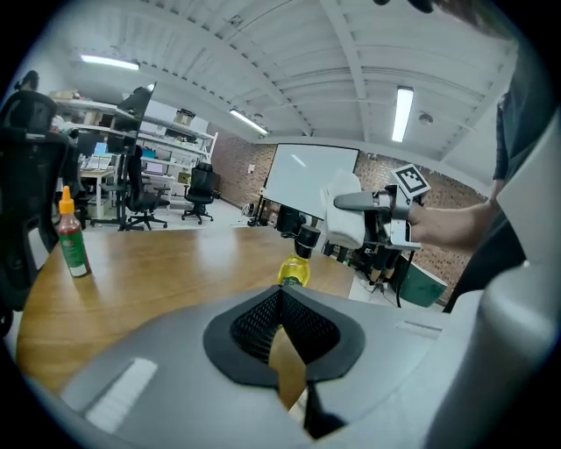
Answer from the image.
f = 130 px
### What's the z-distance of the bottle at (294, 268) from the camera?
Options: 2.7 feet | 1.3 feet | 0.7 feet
0.7 feet

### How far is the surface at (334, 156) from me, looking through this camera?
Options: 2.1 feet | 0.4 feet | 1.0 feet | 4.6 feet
4.6 feet

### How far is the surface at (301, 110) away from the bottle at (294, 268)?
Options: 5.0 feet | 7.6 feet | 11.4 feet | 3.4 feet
11.4 feet

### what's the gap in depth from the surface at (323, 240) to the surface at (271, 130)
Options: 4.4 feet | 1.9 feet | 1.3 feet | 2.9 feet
4.4 feet

